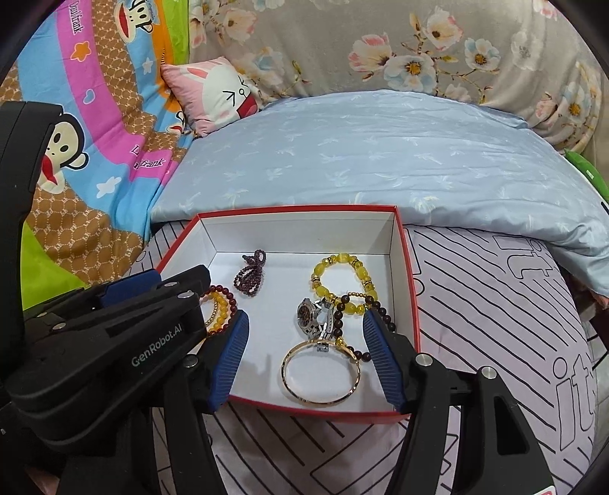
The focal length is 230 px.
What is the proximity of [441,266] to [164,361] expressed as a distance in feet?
0.84

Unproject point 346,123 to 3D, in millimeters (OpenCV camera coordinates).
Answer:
(105, -346, 539)

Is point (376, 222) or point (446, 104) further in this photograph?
point (446, 104)

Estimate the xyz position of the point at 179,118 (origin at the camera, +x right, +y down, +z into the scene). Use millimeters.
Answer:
(-418, -456, 600)

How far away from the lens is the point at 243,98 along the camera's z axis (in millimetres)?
764

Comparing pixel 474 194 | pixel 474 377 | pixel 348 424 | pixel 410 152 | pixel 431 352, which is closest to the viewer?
pixel 474 377

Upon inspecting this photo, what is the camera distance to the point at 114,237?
35.0 centimetres

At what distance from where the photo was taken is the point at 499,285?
193 mm

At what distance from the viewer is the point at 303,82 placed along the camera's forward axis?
2.613 ft

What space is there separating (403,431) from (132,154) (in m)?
0.68

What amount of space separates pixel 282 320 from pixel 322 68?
97.0 cm

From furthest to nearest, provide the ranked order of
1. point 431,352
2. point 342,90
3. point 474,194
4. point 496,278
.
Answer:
point 342,90
point 474,194
point 496,278
point 431,352

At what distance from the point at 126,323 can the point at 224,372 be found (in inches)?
1.58

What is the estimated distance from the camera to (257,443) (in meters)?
0.14

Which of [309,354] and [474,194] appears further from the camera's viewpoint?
[474,194]

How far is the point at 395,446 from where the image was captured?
121mm

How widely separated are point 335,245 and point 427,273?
105 mm

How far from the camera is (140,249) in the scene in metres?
0.35

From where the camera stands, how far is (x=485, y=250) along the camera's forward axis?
0.751ft

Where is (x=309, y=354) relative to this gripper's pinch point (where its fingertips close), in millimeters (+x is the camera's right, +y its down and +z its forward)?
(2, 46, 59)

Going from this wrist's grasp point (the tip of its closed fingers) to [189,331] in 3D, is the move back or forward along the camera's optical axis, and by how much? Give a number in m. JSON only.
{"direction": "back", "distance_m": 0.050}

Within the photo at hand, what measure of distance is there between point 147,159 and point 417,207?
0.60 meters

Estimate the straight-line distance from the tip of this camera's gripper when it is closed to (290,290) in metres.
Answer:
0.11

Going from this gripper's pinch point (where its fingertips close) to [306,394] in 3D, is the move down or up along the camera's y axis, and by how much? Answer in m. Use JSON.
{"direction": "down", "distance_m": 0.072}

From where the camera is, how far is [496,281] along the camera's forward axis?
0.647 ft

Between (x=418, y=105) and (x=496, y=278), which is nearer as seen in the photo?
(x=496, y=278)

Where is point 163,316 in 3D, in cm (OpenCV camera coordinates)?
(-4.7, 2.0, 6.6)
